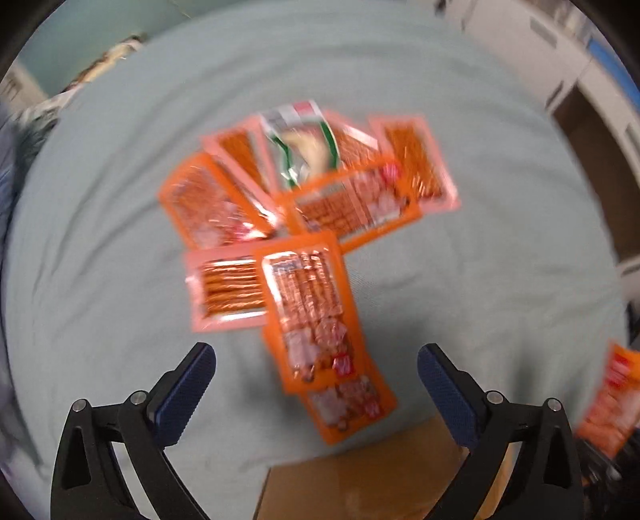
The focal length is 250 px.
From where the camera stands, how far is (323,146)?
0.687 ft

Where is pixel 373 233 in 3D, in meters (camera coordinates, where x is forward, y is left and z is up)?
(0.196, -0.046, 0.032)

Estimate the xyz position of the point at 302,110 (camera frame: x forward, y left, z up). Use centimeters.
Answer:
(22.3, 1.6, 17.4)

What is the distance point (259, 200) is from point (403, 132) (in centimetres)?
16.4

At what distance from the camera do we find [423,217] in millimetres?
199

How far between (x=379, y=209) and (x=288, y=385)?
159 millimetres

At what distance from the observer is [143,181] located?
0.209 meters

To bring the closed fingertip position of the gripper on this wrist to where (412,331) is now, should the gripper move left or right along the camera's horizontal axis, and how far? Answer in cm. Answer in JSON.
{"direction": "right", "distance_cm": 7.5}

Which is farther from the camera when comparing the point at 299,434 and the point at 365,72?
the point at 365,72

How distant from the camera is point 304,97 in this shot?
22.9cm

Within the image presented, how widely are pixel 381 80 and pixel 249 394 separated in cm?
37.1

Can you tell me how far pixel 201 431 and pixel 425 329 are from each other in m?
0.207

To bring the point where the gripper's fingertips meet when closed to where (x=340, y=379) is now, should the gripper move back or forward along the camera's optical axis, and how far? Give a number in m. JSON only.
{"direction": "forward", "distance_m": 0.042}

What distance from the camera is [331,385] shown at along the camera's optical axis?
0.172 m

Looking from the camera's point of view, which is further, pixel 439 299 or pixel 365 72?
pixel 365 72

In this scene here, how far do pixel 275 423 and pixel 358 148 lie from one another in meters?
0.250

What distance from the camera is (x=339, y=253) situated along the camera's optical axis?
192 mm

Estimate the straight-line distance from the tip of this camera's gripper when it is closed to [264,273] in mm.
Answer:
78

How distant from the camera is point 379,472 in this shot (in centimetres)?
12.1

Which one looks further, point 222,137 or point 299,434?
point 222,137

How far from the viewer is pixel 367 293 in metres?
0.187

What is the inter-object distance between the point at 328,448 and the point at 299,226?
7.14 inches

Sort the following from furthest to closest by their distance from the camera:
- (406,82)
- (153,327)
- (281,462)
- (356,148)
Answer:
(406,82) > (356,148) > (153,327) > (281,462)

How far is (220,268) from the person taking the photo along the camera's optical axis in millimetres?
189

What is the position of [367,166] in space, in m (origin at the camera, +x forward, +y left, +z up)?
(0.206, -0.045, 0.096)

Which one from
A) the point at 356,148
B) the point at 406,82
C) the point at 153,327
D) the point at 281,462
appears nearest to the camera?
the point at 281,462

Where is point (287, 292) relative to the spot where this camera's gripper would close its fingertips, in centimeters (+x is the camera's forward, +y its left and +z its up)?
(5.4, 2.2, 2.0)
